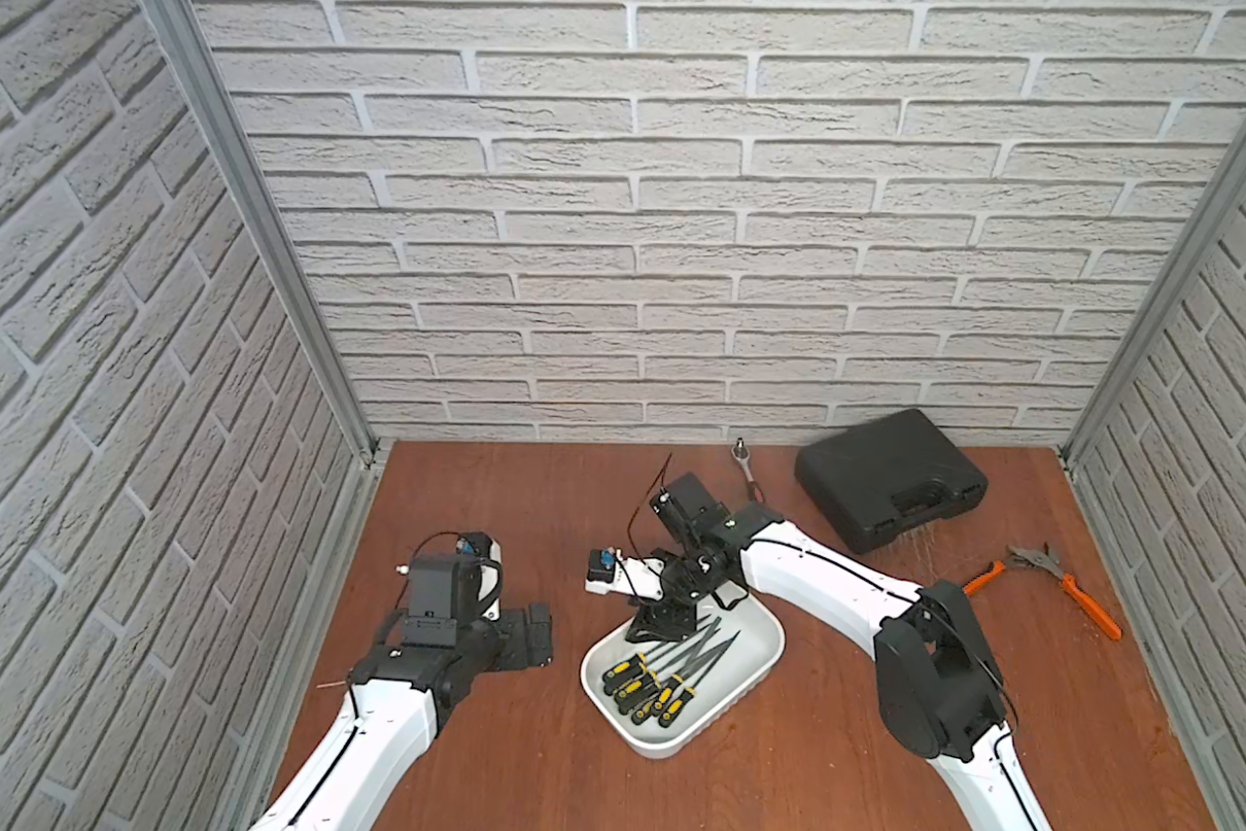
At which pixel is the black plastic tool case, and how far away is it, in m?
(875, 483), 1.139 m
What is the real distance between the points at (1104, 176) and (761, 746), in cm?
82.0
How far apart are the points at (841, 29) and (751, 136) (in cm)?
14.3
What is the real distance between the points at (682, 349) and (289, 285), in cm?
54.7
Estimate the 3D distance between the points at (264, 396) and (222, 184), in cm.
25.5
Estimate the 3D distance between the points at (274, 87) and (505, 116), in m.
0.256
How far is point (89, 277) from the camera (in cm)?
67.8
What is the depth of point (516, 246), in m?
1.002
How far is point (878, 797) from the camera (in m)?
0.876
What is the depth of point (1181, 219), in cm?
96.5
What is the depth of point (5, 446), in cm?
59.6
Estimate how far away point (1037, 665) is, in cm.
99.0
